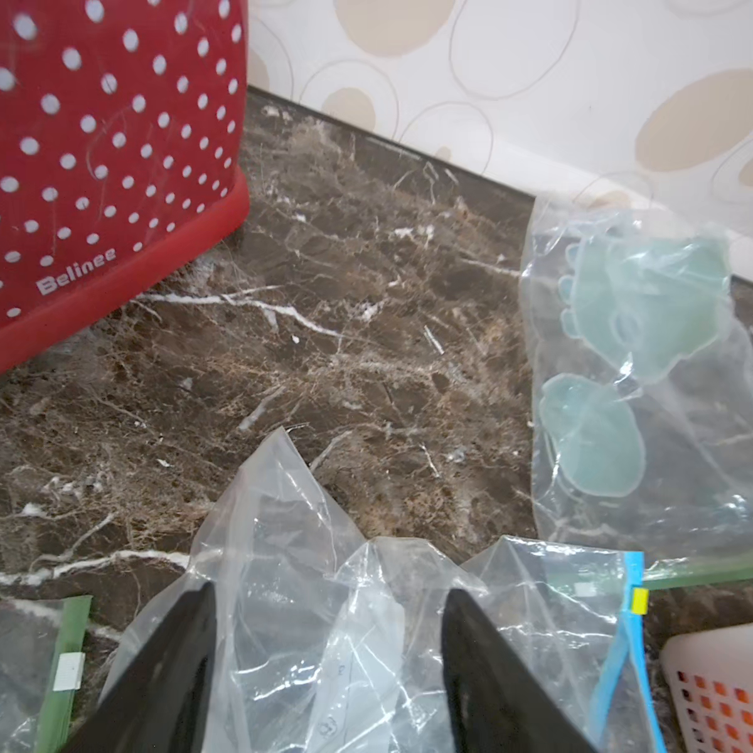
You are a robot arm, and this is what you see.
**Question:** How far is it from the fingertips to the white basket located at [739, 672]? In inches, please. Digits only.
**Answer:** 12.2

